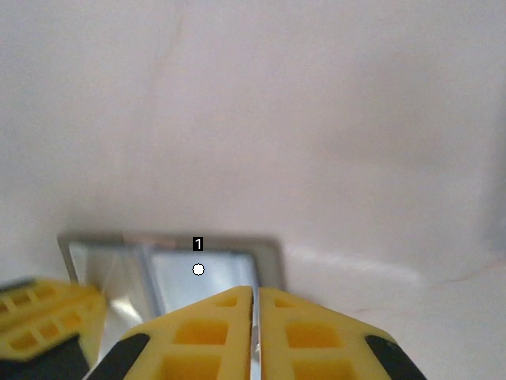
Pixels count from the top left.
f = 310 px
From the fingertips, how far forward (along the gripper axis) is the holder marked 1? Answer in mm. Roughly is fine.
Approximately 69 mm.
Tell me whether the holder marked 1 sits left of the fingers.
Yep.
